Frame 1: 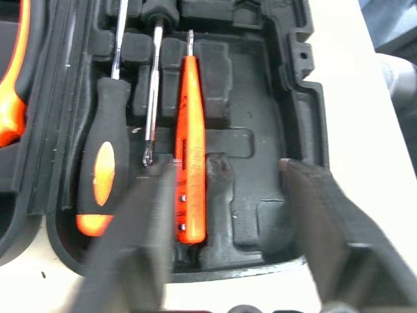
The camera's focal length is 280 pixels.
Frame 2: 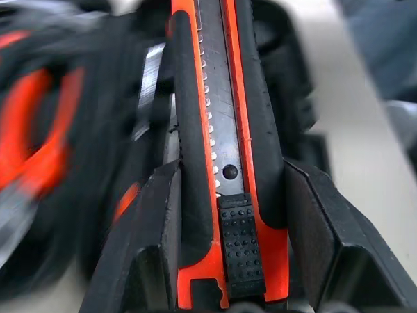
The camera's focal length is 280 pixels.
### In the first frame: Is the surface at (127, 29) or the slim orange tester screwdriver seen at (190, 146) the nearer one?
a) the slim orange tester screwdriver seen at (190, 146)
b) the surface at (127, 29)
a

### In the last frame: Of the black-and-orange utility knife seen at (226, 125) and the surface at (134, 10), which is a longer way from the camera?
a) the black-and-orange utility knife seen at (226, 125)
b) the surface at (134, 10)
b

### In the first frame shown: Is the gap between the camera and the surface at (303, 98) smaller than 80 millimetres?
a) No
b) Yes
a

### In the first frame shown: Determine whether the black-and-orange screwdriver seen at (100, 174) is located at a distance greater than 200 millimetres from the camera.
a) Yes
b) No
b

